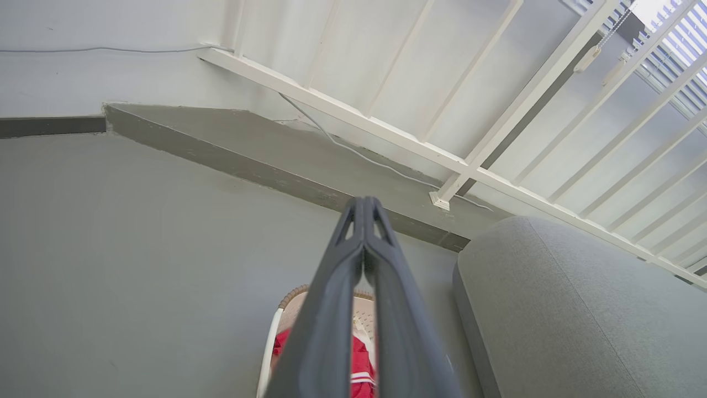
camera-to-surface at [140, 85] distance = 63.7 centimeters.
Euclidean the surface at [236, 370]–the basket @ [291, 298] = 15.7 centimeters.
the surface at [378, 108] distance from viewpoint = 101.4 centimeters.
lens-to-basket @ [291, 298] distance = 42.1 centimeters.
